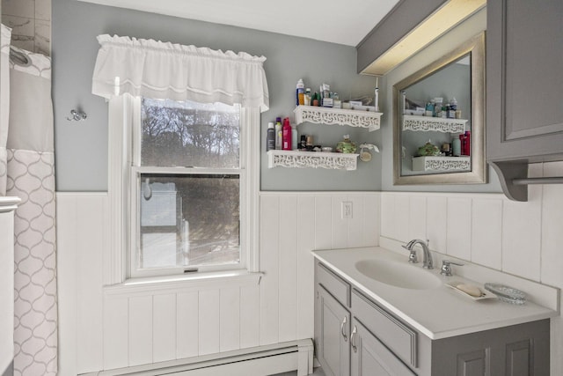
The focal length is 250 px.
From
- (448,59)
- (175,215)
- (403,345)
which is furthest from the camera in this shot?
(175,215)

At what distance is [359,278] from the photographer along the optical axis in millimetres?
1261

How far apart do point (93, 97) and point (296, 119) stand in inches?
49.3

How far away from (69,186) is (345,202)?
1774mm

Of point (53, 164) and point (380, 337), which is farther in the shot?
point (53, 164)

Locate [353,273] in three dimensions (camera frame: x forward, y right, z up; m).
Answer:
(1.35, 0.38, -0.46)

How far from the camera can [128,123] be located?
1.57 m

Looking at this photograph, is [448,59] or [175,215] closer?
[448,59]

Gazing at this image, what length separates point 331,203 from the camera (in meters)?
1.86

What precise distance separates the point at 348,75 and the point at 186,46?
45.4 inches

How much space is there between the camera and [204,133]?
1.72 metres

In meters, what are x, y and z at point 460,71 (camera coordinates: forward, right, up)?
(1.32, 0.94, 0.61)

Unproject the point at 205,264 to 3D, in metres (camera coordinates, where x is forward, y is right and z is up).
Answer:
(1.74, -0.53, -0.53)

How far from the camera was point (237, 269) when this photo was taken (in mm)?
1780

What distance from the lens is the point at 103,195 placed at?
150cm

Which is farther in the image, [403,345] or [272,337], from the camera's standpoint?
[272,337]

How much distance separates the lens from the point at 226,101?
5.27 ft

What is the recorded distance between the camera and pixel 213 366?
1.61m

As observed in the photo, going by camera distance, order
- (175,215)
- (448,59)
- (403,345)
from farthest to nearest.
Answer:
(175,215) → (448,59) → (403,345)

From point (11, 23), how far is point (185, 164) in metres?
1.17

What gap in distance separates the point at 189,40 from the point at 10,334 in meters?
1.77

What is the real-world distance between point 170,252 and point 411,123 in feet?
5.96

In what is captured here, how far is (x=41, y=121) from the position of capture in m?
1.38
